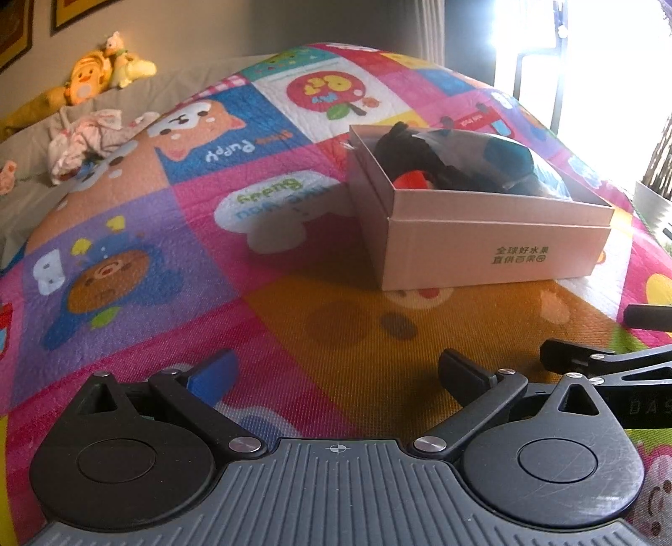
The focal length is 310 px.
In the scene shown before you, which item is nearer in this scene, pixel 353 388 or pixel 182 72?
pixel 353 388

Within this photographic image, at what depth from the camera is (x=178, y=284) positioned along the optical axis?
202mm

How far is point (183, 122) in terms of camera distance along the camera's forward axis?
0.359m

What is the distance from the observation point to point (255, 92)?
429 mm

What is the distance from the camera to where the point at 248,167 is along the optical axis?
33.7cm

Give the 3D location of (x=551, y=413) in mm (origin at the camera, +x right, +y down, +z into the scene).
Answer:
(56, 36, 63)

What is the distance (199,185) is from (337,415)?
0.281 metres

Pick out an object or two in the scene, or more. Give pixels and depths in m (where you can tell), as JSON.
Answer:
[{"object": "pink cardboard box", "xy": [496, 248], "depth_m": 0.183}, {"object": "plant pot", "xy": [651, 202]}]

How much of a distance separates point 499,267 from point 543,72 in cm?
322.3

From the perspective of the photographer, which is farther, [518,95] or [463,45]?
[518,95]

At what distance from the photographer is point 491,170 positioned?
202 millimetres

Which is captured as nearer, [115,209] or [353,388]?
[353,388]

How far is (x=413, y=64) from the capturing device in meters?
0.517

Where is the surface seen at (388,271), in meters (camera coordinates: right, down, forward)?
(0.031, -0.003, 0.186)

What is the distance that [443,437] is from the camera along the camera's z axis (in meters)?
0.064

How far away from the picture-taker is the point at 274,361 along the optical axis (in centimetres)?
15.4

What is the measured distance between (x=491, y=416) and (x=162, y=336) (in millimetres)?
171

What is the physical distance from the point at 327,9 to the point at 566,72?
7.411 ft
